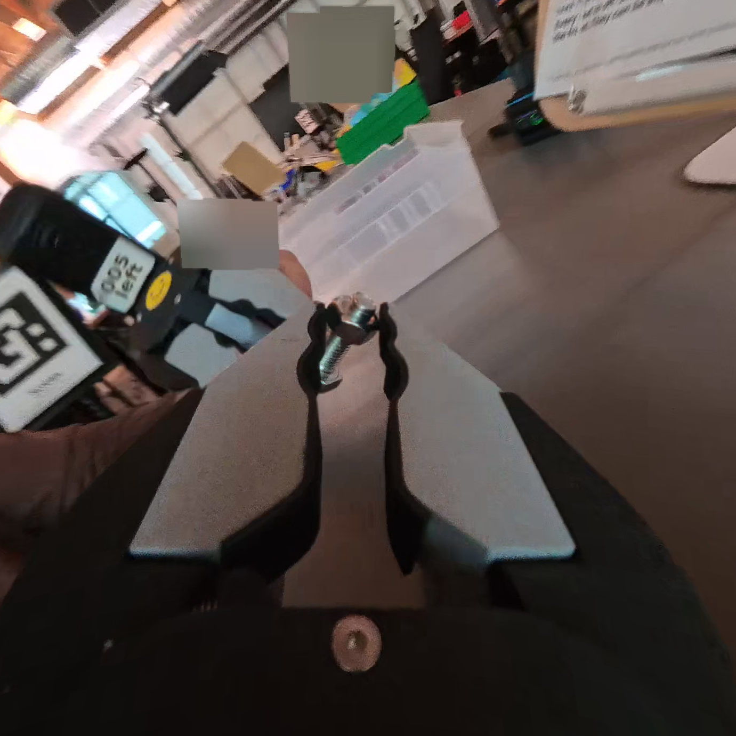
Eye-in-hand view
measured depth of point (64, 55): 356.6 centimeters.
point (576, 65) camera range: 25.2 centimeters.
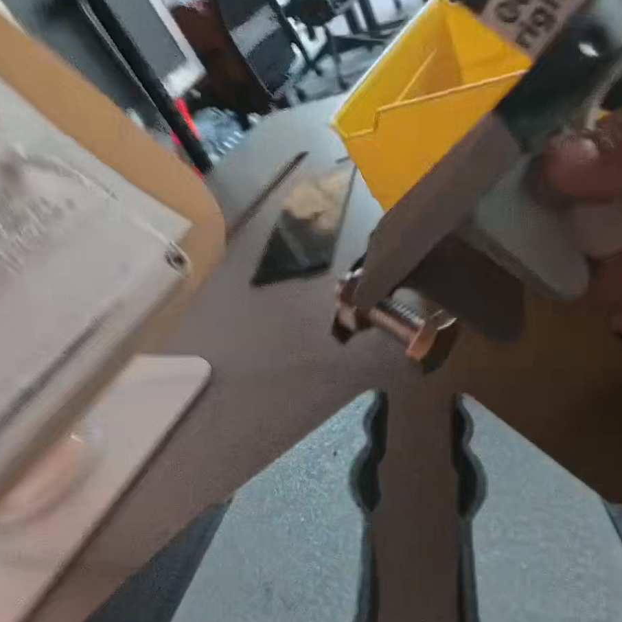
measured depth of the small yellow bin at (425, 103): 32.2 centimeters.
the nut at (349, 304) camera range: 16.4 centimeters.
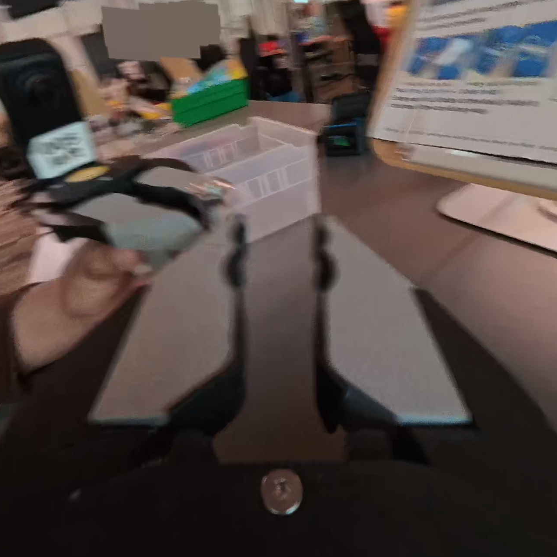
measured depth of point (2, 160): 374.7 centimeters.
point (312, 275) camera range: 34.7 centimeters.
